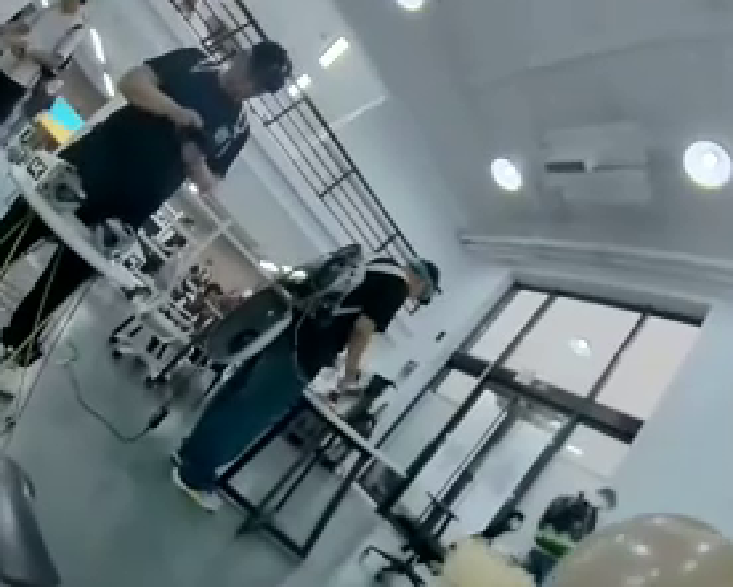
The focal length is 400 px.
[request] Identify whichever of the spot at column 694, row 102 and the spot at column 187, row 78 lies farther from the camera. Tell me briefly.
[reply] The farther one is the spot at column 694, row 102.
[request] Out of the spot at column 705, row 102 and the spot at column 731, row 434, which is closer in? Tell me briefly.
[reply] The spot at column 731, row 434 sits closer.
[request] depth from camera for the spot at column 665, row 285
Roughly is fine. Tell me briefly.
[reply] About 459cm.
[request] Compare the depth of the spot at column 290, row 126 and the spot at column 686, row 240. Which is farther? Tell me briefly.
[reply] The spot at column 290, row 126 is further away.
